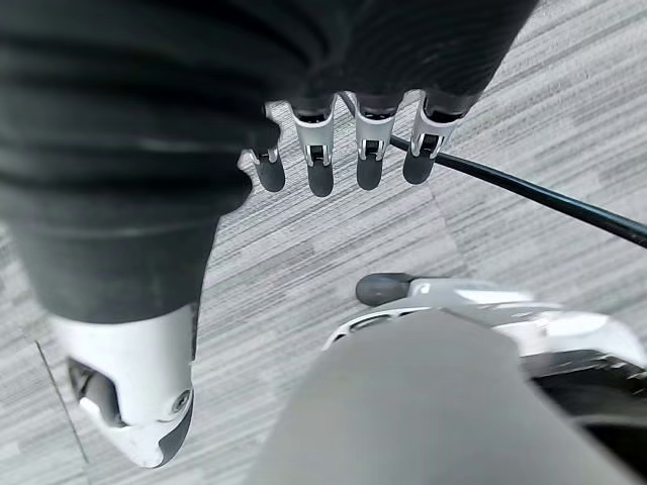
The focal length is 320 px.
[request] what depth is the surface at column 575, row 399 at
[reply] 14.8cm
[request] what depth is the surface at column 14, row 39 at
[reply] 4.3cm
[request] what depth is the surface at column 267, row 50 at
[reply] 5.7cm
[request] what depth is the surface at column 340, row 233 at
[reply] 56.5cm
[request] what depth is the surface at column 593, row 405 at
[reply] 14.2cm
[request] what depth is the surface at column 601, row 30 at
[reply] 49.2cm
